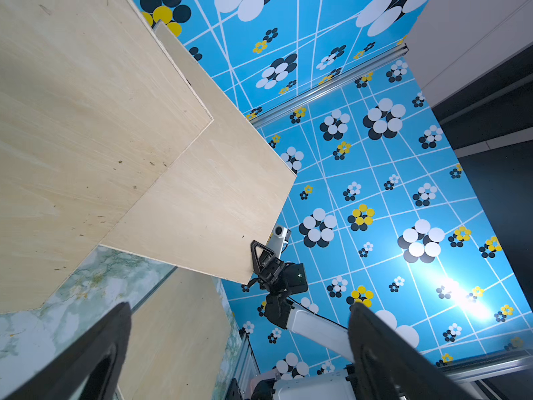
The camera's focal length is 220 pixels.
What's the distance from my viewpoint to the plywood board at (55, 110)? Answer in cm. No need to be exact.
16 cm.
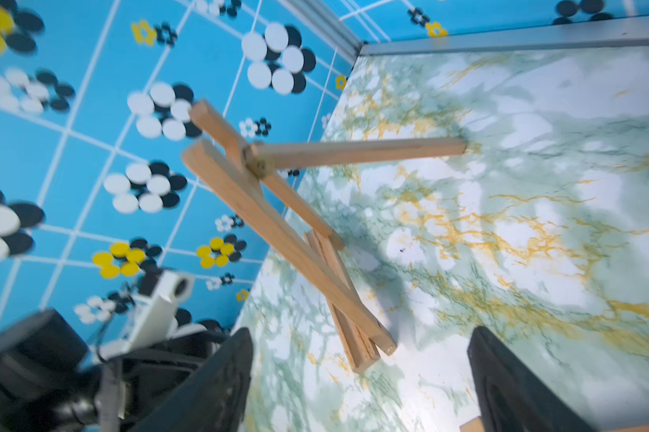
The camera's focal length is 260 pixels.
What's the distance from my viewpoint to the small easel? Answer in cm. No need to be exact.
16 cm.
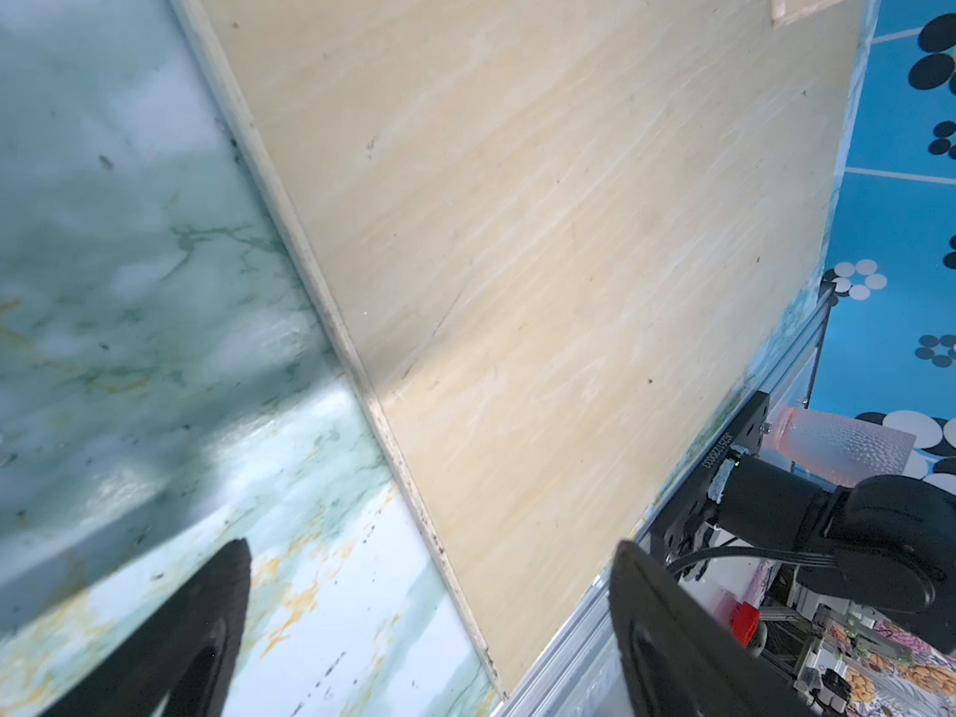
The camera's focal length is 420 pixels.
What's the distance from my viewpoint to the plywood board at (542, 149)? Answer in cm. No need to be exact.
14 cm.
